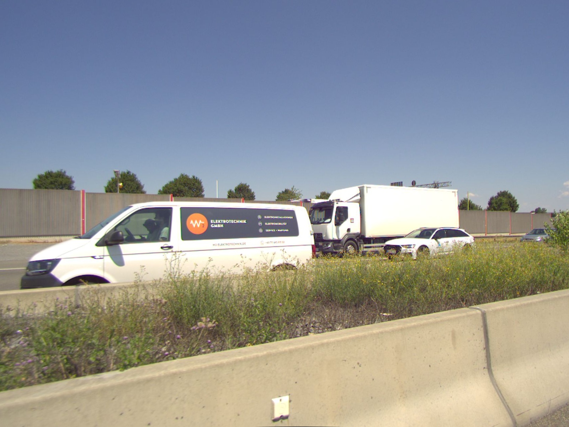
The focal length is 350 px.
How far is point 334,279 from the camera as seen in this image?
153 inches

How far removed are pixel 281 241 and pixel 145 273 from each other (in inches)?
99.3

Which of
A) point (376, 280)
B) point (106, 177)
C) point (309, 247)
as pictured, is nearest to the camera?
point (376, 280)

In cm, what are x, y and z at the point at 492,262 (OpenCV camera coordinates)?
(245, 56, 400)

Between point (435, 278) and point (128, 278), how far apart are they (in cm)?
471

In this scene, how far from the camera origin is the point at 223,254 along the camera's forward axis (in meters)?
6.48

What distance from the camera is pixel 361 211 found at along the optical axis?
57.6 feet

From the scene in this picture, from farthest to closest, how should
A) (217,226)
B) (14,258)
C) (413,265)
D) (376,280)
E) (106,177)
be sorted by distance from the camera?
1. (106,177)
2. (14,258)
3. (217,226)
4. (413,265)
5. (376,280)

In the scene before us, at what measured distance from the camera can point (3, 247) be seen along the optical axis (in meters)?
20.1

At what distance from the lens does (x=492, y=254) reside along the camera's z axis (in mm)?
4554

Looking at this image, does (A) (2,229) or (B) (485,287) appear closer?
(B) (485,287)

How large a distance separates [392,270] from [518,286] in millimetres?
1327

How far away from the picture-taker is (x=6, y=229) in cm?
2353

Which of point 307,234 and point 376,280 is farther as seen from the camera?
point 307,234

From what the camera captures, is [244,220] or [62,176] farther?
[62,176]

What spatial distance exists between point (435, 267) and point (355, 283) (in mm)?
2104

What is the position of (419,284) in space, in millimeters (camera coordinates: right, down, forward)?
(1513, 762, 3852)

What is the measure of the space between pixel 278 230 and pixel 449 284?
148 inches

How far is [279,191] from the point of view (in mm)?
74774

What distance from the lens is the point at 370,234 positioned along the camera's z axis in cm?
1858

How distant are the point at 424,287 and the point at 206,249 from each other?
389 centimetres

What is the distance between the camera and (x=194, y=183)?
77.6 meters

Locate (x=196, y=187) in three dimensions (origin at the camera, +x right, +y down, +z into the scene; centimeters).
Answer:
(-1899, -534, 7710)
